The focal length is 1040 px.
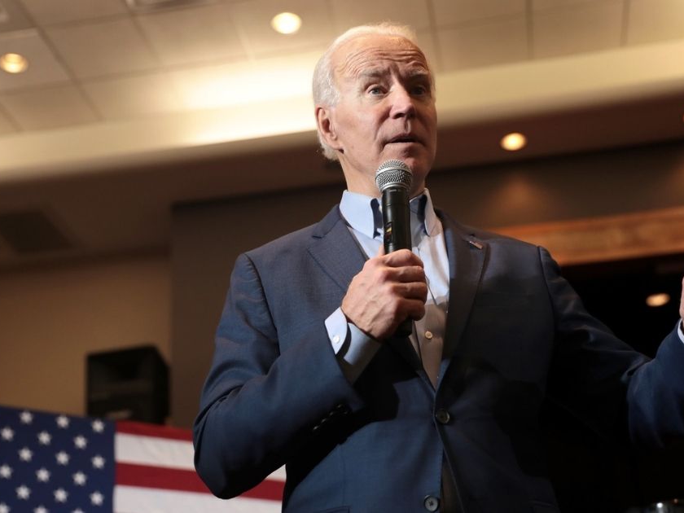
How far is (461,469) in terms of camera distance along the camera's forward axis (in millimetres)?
1342

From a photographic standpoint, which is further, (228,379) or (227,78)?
(227,78)

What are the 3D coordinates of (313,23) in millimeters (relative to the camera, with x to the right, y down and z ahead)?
(-137, -1137, 5085)

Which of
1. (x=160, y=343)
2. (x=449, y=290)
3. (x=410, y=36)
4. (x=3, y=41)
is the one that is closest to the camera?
(x=449, y=290)

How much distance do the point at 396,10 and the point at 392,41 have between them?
3.26 m

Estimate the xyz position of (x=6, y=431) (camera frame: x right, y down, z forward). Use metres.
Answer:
(-1.29, 0.68, 4.03)

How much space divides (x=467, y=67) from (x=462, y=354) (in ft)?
14.1

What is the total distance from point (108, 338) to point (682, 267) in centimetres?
356

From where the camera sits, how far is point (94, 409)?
224 inches

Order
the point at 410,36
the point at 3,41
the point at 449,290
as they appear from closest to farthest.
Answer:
the point at 449,290, the point at 410,36, the point at 3,41

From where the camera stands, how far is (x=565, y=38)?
536 centimetres

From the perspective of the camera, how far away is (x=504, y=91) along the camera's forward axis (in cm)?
552

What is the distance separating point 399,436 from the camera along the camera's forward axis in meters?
1.38

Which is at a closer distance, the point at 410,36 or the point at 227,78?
the point at 410,36

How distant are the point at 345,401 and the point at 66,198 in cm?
499

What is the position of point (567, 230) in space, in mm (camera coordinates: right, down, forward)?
(1245, -146, 5722)

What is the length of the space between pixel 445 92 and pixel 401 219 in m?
4.25

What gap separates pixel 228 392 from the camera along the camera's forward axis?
150 centimetres

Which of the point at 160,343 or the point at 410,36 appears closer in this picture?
the point at 410,36

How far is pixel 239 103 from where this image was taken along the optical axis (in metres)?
5.69

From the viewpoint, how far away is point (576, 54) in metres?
5.52

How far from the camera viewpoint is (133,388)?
18.6 feet

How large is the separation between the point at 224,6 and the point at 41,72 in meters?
1.09
